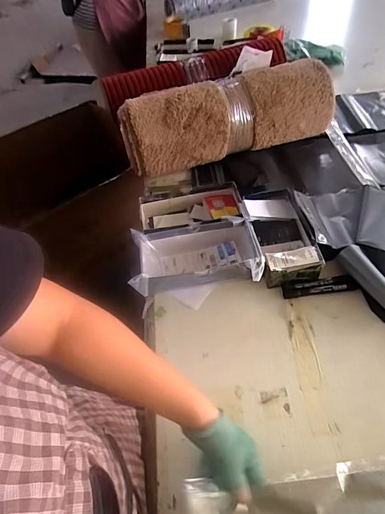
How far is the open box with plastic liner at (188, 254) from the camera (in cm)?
66.8
